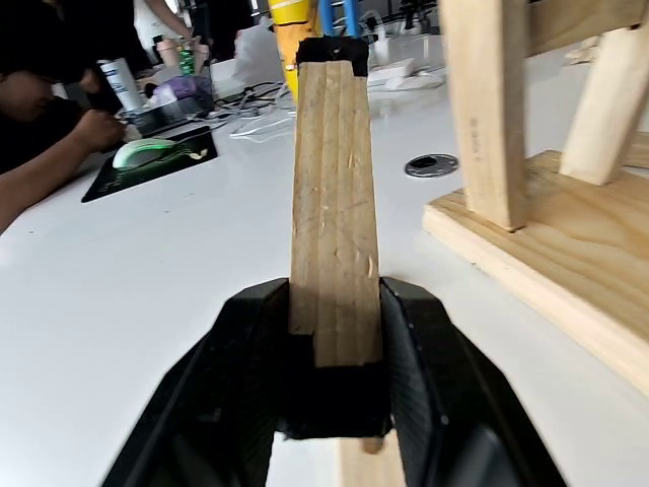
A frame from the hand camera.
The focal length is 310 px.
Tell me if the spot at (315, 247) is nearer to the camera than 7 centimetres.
no
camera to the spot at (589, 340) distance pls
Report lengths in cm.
16.1 centimetres
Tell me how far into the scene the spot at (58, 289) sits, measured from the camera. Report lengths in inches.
12.9 inches
